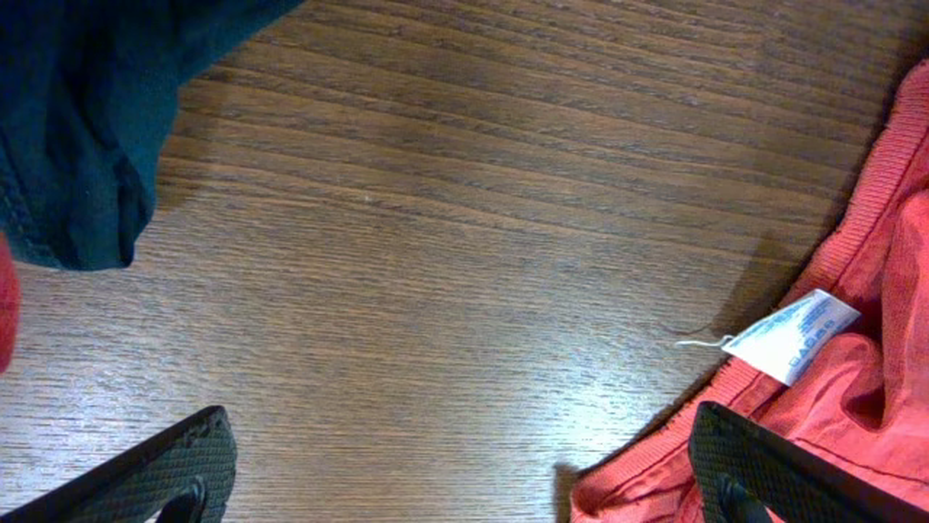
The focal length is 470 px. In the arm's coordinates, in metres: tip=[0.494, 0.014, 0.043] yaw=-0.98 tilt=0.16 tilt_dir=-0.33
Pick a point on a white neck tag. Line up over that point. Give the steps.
White neck tag: pixel (778, 343)
Where the gripper would land: (442, 317)
Error right in the image ~ 0.112 m
Error up in the image ~ -0.014 m
Image right, in the arm's axes = (cos(yaw), sin(yaw)) = (cos(-0.98), sin(-0.98)) = (0.557, -0.830)
Image up, in the arm's axes = (-sin(yaw), cos(yaw)) = (0.830, 0.557)
Move = error right * image right + error up * image up = 0.112 * (0.557, -0.830) + (-0.014) * (0.830, 0.557) = (0.051, -0.101) m
New position = tip + move = (0.494, 0.014) + (0.051, -0.101) = (0.545, -0.087) m
Distance to move = sqrt(0.051**2 + (-0.101)**2) = 0.113 m
Lined up already (within 0.02 m)? 0.113 >= 0.02, so no
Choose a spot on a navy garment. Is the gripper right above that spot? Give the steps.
Navy garment: pixel (102, 57)
Where the gripper would land: (442, 317)
Error right in the image ~ -0.064 m
Error up in the image ~ 0.070 m
Image right, in the arm's axes = (cos(yaw), sin(yaw)) = (cos(-0.98), sin(-0.98)) = (0.557, -0.830)
Image up, in the arm's axes = (-sin(yaw), cos(yaw)) = (0.830, 0.557)
Move = error right * image right + error up * image up = -0.064 * (0.557, -0.830) + 0.070 * (0.830, 0.557) = (0.022, 0.092) m
New position = tip + move = (0.494, 0.014) + (0.022, 0.092) = (0.516, 0.106) m
Distance to move = sqrt(0.022**2 + 0.092**2) = 0.095 m
Lined up (within 0.02 m)? 0.095 >= 0.02, so no
